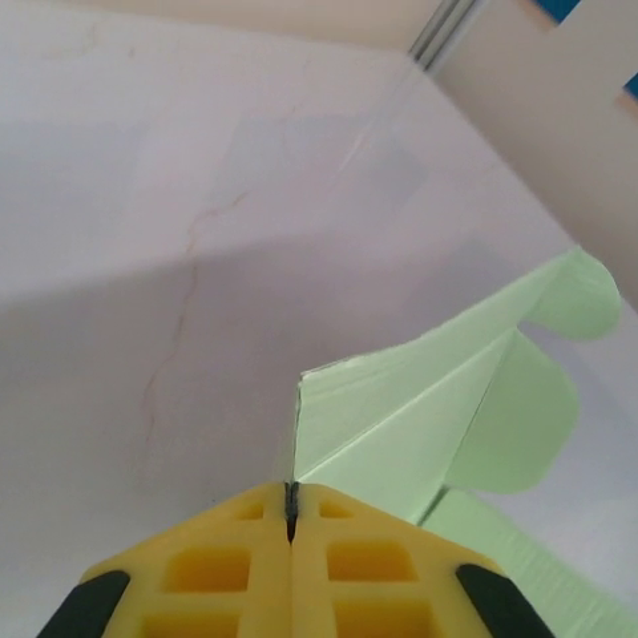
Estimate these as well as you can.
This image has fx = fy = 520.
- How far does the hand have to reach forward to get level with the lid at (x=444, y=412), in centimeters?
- about 9.0 cm
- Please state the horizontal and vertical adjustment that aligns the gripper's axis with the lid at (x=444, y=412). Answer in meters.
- right: 0.057 m, down: 0.043 m
